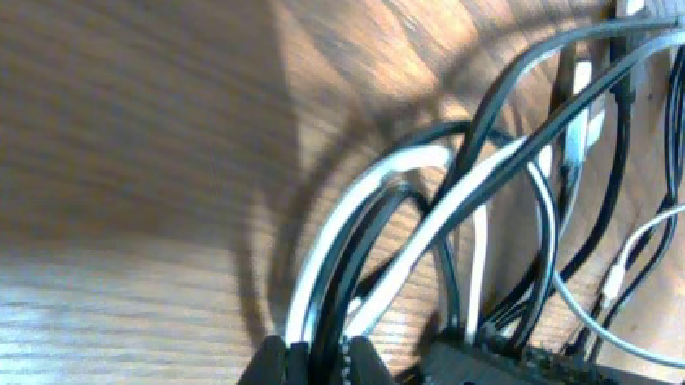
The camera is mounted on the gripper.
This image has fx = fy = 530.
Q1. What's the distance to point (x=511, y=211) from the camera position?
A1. About 19.3 centimetres

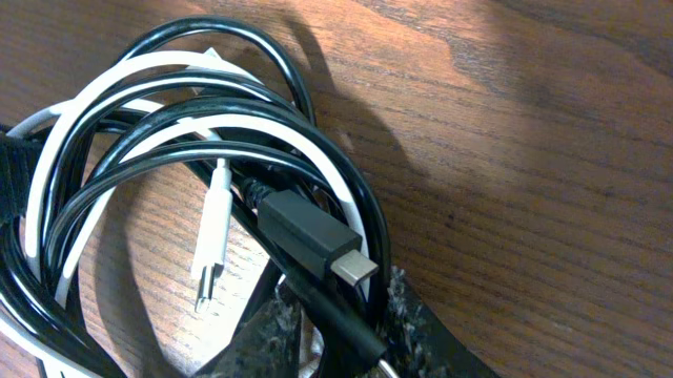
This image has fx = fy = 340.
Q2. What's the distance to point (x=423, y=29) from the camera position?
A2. About 9.6 centimetres

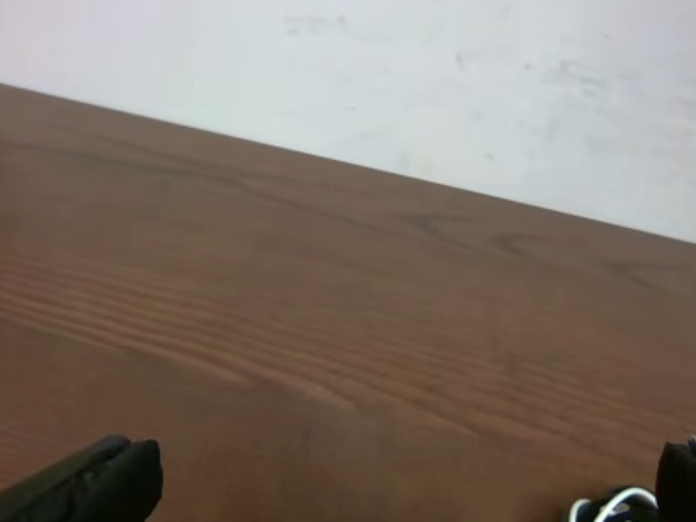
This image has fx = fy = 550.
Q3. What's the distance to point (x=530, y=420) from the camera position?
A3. About 32.6 centimetres

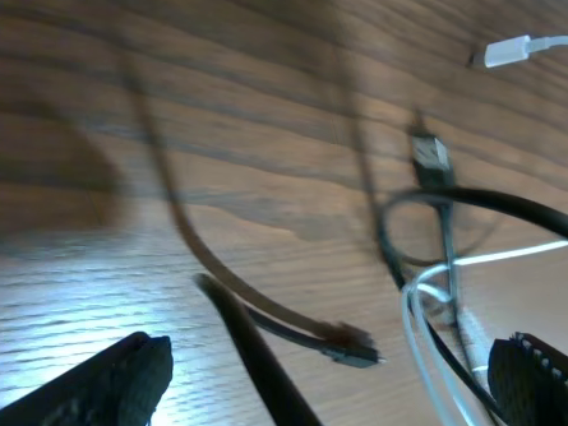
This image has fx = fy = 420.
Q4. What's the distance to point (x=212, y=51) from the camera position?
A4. About 12.3 centimetres

